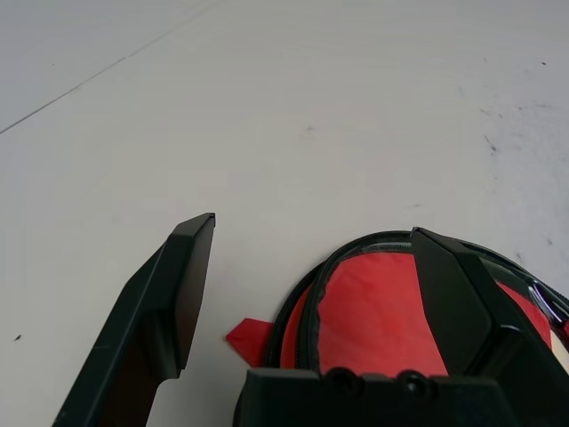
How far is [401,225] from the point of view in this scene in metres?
0.239

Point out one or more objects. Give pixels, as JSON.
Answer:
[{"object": "case", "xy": [373, 312]}]

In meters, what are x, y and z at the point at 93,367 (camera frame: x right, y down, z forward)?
(-0.035, 0.028, 0.064)

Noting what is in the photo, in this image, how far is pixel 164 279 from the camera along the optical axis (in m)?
0.086

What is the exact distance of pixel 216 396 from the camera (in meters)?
0.185

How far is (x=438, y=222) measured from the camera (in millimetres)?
241

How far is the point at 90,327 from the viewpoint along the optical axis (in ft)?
0.644

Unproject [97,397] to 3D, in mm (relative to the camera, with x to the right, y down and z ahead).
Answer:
(-32, 31, 59)

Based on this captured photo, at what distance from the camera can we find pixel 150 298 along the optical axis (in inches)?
3.15

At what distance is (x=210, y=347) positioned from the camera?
0.198m

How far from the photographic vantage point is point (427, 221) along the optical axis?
24.1cm
